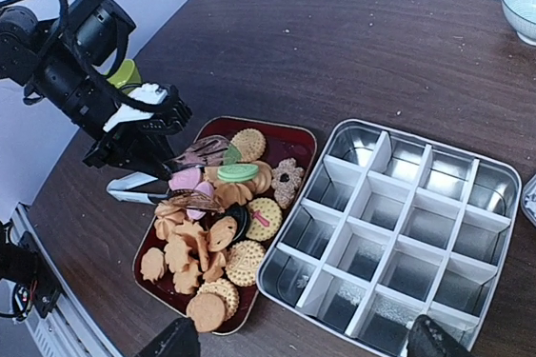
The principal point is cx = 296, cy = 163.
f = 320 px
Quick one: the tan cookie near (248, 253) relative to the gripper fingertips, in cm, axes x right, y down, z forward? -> (-5.0, 3.6, 22.2)
